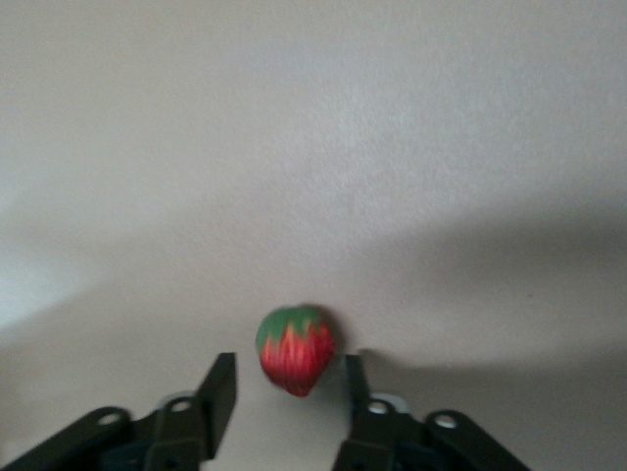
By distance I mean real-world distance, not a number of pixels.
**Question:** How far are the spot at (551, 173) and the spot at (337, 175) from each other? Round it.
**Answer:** About 3 inches.

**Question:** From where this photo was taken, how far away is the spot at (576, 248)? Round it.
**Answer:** About 5 inches.

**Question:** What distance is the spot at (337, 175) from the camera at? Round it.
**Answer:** About 6 inches.

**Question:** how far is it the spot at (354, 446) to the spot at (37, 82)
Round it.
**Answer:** About 10 inches.

